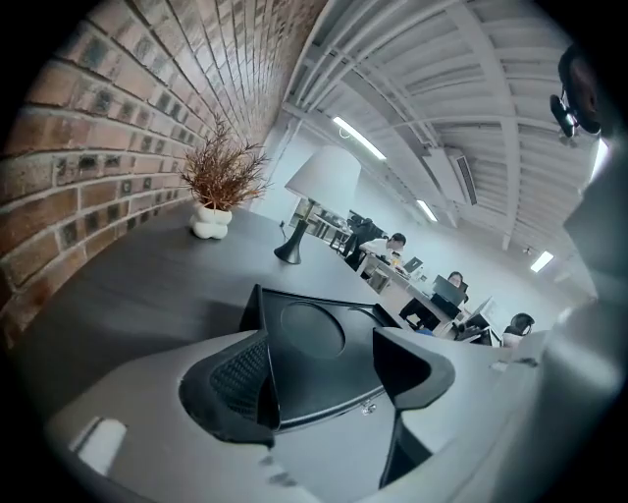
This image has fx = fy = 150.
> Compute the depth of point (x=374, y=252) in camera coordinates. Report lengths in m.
It's about 1.830 m away.
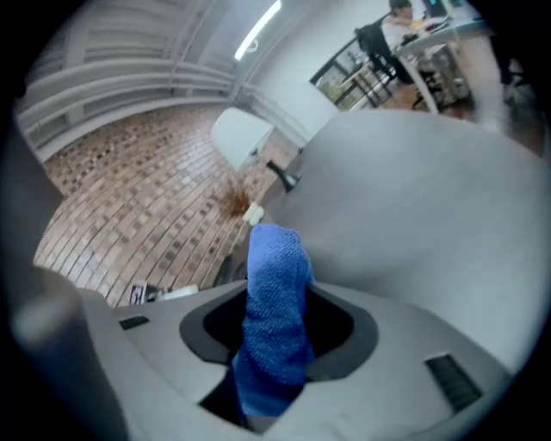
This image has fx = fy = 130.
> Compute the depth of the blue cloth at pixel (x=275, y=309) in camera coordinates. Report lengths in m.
It's about 0.078 m away.
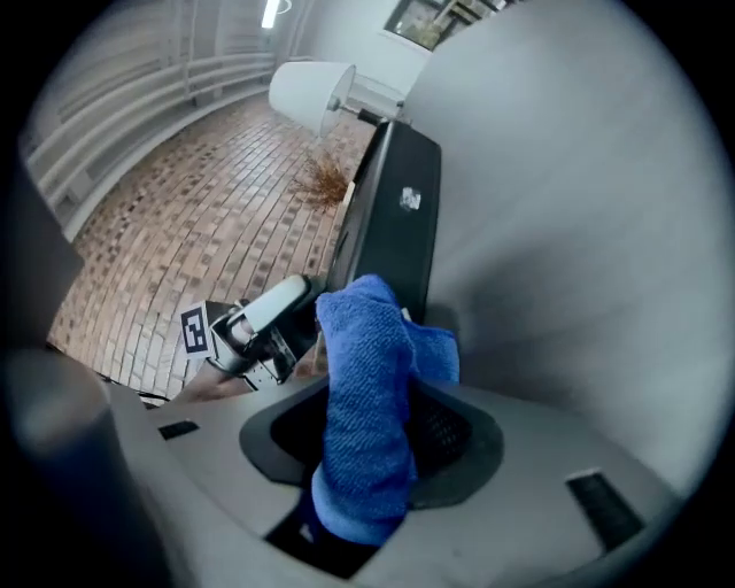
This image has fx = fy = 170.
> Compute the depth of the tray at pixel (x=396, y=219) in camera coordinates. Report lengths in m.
It's about 0.141 m away.
